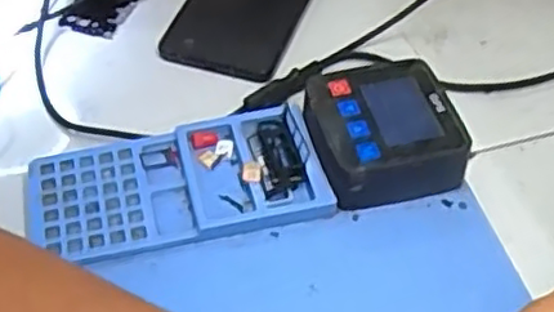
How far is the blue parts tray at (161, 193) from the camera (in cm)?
39.8
